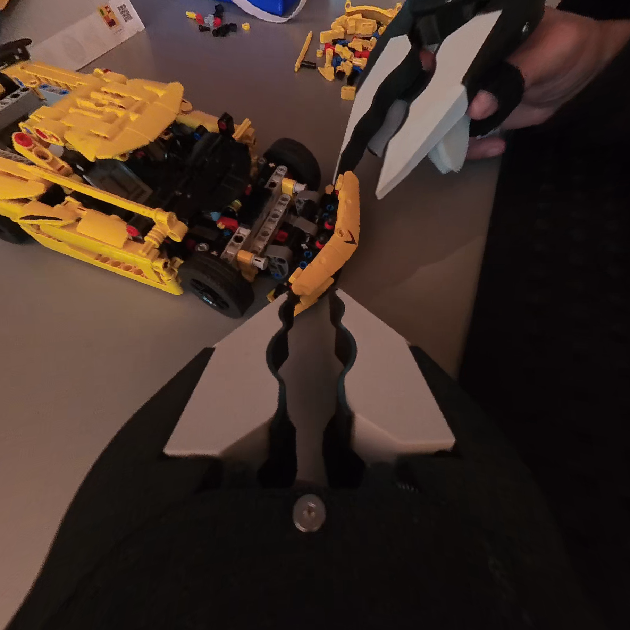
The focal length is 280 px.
How far away does the white printed sheet at pixel <91, 39> sit from the point where this was shot?
a. 62.0 cm b. 29.2 cm
=> b
How far is the grey table at pixel <91, 381> from where the picture was taken?
a. 15.6 cm b. 32.2 cm c. 3.6 cm d. 7.5 cm
=> a
Could you estimate how far the point at <274, 256> is from the camera?
a. 11.1 cm b. 16.1 cm
=> b
